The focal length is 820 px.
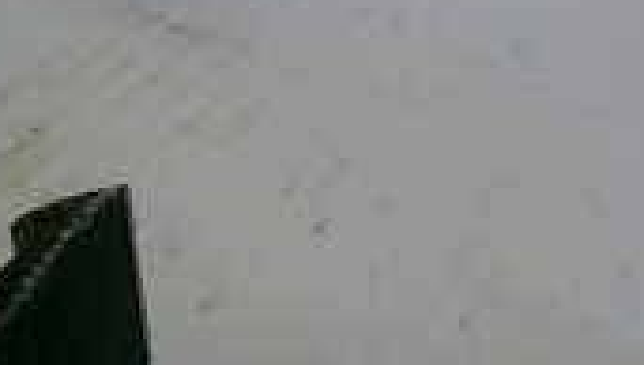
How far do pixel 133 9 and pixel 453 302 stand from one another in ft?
0.481

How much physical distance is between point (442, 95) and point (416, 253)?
0.187 ft

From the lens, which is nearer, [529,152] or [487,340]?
[487,340]

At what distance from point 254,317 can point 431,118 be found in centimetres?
7.7

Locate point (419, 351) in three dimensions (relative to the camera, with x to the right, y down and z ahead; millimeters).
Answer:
(21, 35, 168)

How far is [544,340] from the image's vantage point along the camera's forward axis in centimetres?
16.7

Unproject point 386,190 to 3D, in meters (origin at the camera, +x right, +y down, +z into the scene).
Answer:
(0.016, 0.002, 0.202)

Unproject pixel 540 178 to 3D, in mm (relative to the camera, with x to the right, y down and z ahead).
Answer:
(54, -1, 201)

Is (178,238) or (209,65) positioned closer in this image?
(178,238)

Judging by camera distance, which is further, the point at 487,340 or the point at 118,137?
the point at 118,137

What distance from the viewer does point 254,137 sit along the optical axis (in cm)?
21.8

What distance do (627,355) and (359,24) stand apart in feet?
0.433

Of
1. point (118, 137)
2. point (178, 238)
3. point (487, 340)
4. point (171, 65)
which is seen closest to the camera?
point (487, 340)

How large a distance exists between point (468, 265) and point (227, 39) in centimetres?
10.9

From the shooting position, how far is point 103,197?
4.09 inches

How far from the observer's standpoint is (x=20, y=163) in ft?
0.710

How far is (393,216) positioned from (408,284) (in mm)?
21

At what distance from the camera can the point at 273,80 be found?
23.5 cm

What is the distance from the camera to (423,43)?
243 millimetres

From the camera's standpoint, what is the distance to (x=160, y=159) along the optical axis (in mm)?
215

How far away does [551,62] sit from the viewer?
0.766 ft

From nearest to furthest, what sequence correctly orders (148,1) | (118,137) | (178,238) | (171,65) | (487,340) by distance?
(487,340) → (178,238) → (118,137) → (171,65) → (148,1)

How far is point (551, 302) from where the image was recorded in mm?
174
